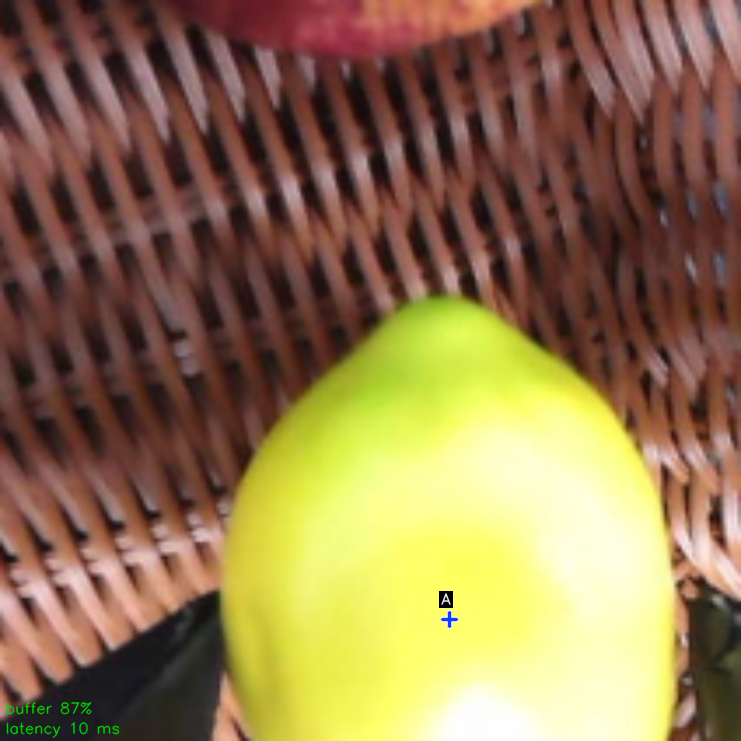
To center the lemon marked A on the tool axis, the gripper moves 1 millimetre left and 15 millimetres up.
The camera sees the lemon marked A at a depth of 105 millimetres.
